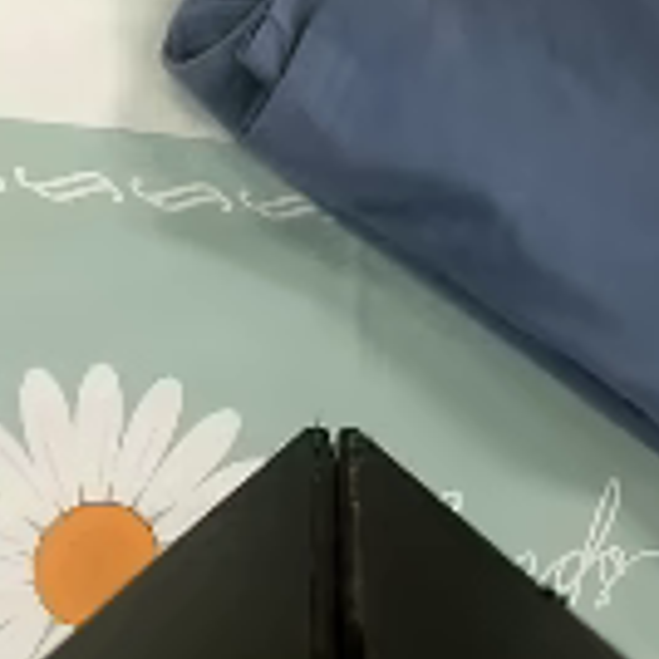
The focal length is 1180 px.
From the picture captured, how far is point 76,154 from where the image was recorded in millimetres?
356

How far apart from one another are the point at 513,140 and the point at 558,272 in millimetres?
50

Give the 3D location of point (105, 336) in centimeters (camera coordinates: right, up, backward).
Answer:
(-6.8, -0.2, -35.9)

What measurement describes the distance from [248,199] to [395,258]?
0.178ft

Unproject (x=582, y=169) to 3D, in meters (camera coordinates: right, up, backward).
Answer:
(0.089, 0.056, -0.413)

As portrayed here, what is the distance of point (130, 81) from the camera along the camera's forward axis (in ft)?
1.187

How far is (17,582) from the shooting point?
35.0cm

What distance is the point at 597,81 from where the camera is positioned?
412 millimetres

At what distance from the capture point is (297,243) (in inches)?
15.01

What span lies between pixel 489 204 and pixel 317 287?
64 millimetres

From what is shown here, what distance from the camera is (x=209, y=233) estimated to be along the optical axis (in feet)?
1.217

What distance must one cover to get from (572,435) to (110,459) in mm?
163

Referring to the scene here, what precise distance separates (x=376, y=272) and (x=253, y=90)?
7.2cm

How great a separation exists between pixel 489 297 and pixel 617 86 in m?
0.091

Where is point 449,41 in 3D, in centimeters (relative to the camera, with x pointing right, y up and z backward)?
(4.0, 9.5, -38.5)

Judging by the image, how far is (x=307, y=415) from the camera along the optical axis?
1.255ft

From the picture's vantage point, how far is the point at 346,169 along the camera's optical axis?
0.371 metres

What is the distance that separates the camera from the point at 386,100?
1.211ft
